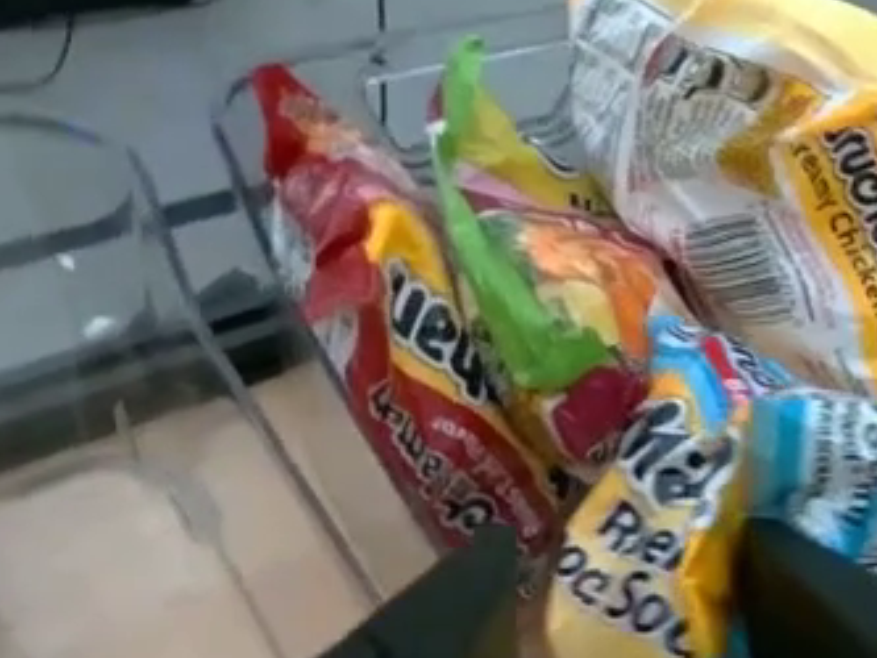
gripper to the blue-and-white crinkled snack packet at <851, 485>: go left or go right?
right
